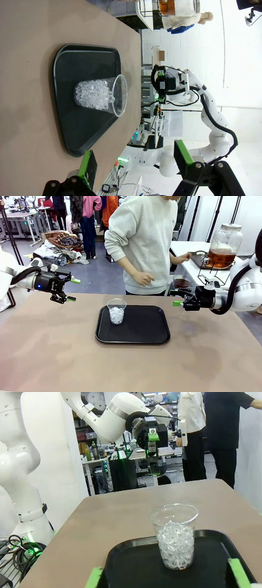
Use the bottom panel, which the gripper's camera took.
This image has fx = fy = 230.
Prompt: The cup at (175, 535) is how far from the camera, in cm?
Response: 37.2 cm

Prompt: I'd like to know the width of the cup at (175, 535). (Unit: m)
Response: 0.067 m

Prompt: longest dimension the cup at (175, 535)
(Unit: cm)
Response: 12.2 cm

